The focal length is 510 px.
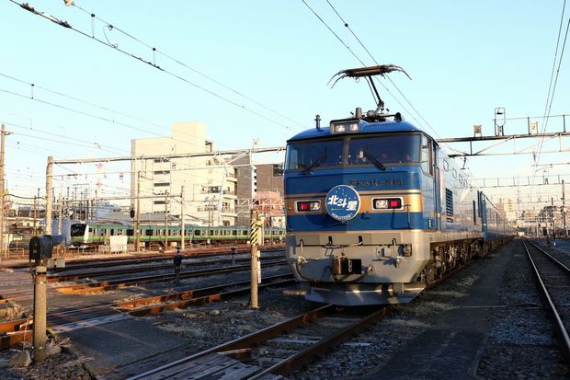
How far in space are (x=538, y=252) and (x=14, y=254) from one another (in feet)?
149

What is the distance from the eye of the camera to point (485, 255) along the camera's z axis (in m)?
33.9

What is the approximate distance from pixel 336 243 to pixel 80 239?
159 feet

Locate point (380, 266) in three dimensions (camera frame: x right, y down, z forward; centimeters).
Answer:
(189, 151, 1017)

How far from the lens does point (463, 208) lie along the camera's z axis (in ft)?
58.2

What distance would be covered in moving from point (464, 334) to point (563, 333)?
153cm

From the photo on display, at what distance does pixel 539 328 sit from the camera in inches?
371

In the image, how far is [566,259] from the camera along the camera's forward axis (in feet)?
108

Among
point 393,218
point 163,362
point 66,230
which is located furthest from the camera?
point 66,230

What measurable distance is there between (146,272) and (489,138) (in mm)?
19549

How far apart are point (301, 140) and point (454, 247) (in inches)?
298

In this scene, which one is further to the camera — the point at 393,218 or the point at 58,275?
the point at 58,275

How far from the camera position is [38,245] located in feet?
24.2

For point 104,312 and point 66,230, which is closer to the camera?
point 104,312

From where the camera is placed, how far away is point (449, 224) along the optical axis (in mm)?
13758

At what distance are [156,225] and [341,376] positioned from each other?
59.8 metres

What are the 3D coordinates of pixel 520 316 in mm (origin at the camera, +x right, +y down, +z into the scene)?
(4910, 2642, 10680)

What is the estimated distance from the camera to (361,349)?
7945 millimetres

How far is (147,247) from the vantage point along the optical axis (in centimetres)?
6175

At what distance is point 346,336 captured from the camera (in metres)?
8.48

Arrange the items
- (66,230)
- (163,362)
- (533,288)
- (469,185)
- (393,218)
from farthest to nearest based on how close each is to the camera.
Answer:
(66,230)
(469,185)
(533,288)
(393,218)
(163,362)

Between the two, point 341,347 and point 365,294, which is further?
point 365,294

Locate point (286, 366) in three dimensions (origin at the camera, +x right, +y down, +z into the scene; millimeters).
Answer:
(17, 2230, 6480)
